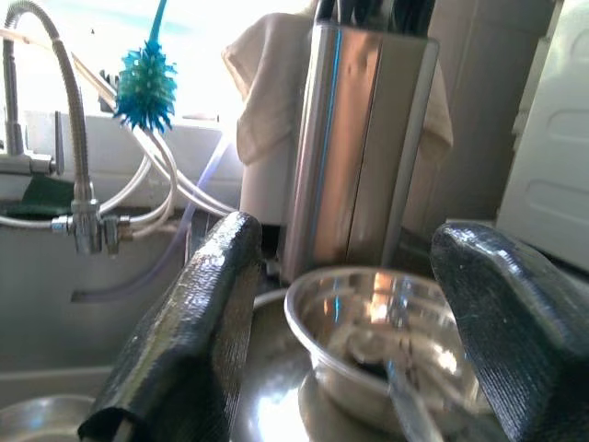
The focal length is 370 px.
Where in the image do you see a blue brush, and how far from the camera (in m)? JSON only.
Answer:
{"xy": [147, 87], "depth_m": 0.355}

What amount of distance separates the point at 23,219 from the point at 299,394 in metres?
0.407

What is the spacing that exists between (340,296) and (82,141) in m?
0.276

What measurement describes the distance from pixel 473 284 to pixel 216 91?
20.59 inches

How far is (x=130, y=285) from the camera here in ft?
1.631

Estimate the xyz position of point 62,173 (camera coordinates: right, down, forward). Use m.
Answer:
(-0.300, -0.054, 0.465)

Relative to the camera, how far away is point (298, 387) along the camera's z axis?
23.3 centimetres

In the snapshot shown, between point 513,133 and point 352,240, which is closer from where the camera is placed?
point 352,240

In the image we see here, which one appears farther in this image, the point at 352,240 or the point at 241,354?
the point at 352,240

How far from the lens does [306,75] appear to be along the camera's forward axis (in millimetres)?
328

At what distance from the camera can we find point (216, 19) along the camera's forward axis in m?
0.513

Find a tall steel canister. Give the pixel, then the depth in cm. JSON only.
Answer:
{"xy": [363, 138], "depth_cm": 31.6}

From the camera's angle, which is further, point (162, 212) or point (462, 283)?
point (162, 212)

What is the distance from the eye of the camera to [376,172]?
0.329 meters

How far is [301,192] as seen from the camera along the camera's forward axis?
0.337 metres

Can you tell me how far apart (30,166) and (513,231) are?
0.612 m

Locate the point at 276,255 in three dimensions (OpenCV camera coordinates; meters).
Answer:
(-0.022, 0.044, 0.406)

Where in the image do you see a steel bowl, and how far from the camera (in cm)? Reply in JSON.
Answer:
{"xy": [386, 335], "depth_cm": 26.6}

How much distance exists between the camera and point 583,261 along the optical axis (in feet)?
1.287

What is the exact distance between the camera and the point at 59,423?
427 millimetres
